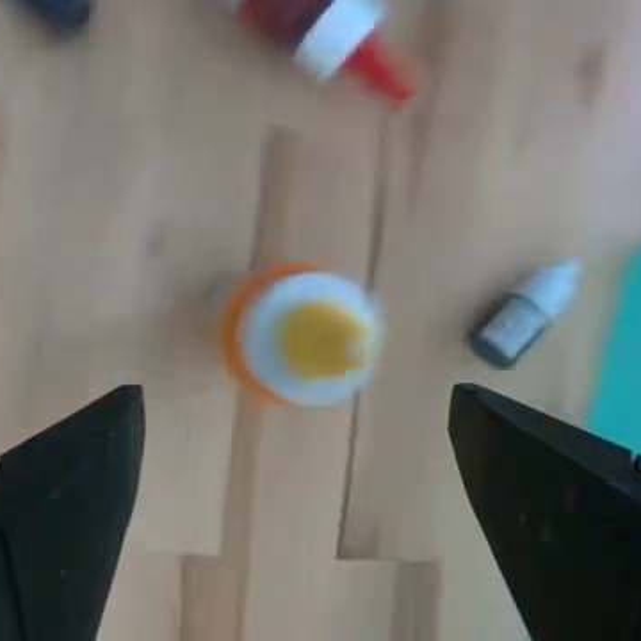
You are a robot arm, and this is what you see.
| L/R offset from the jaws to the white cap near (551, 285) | Right by 3.8 in. |
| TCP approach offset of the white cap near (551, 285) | 4.3 in. |
